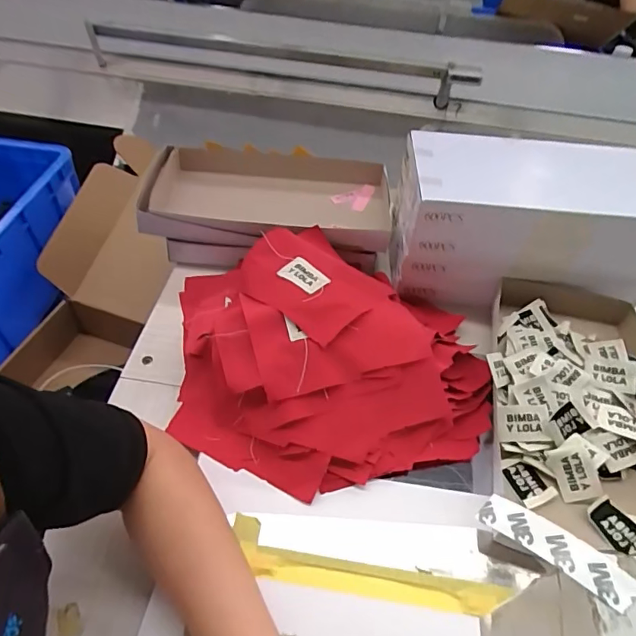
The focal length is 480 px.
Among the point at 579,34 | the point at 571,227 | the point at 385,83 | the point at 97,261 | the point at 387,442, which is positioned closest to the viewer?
the point at 387,442

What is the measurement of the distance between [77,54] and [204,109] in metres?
0.33

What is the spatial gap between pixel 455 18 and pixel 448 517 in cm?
149.5

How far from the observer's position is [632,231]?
52.9 centimetres

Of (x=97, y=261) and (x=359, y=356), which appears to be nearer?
(x=359, y=356)

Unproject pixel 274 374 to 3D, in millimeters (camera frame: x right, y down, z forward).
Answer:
(-40, 52, 447)

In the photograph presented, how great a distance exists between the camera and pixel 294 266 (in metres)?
0.52

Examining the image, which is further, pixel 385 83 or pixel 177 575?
pixel 385 83

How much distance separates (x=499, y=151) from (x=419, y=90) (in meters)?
0.53

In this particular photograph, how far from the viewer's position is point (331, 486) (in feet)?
1.45

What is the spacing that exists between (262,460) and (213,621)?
14.4 cm

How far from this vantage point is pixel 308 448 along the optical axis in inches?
17.38

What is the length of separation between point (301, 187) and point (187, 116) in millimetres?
485

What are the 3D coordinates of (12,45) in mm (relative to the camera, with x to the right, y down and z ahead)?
(-690, -614, 1083)

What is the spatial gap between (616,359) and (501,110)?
0.77m

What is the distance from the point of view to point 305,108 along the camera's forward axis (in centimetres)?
109.1

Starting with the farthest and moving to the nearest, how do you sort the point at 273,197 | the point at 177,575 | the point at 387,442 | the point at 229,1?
the point at 229,1 → the point at 273,197 → the point at 387,442 → the point at 177,575

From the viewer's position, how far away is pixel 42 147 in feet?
2.87

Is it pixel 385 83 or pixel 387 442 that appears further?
pixel 385 83

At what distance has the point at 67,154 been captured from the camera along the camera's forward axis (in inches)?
34.79

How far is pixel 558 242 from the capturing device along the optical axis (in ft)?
1.81

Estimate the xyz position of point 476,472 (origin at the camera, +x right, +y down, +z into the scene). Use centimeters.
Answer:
(15.1, 14.8, 46.3)

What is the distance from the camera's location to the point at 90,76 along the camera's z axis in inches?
42.36
